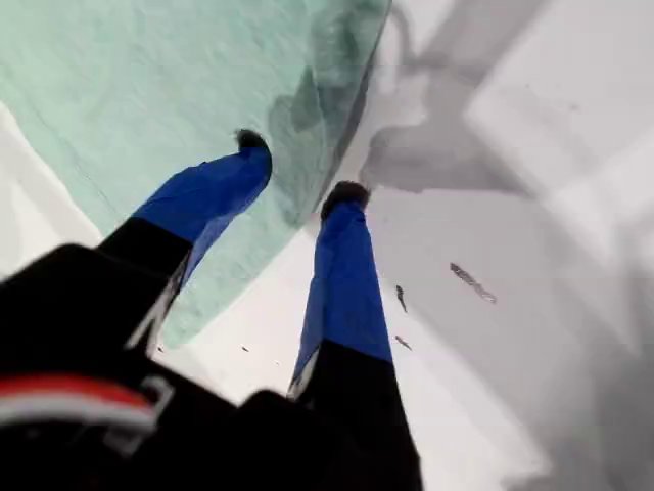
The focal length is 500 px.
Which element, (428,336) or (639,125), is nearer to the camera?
(639,125)

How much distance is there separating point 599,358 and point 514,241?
0.151 feet

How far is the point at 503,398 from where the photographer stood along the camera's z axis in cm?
19.2

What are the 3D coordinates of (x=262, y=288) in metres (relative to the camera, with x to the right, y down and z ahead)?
(-0.031, 0.022, 0.252)

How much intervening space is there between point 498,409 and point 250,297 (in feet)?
0.424

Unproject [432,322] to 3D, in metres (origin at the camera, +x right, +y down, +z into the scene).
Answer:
(0.043, 0.030, 0.197)

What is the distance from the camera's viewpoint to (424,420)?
221mm

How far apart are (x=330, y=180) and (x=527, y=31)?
83mm

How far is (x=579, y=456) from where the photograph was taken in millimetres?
182

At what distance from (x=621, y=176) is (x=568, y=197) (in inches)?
0.59

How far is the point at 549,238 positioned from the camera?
0.158 meters

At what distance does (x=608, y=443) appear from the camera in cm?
17.3

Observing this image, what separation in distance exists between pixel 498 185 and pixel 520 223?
0.014 meters

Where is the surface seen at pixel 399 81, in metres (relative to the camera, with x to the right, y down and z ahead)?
(0.025, -0.055, 0.167)

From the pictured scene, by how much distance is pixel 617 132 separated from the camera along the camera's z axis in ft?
0.447

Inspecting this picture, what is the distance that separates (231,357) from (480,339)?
16.0cm

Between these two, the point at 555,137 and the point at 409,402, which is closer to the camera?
the point at 555,137

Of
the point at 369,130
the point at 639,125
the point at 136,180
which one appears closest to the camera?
the point at 639,125

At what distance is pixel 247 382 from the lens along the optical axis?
0.297m

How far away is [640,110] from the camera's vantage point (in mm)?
131

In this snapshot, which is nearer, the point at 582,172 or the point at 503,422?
the point at 582,172

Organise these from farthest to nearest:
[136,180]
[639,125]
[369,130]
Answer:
[136,180]
[369,130]
[639,125]

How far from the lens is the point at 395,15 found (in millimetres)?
159
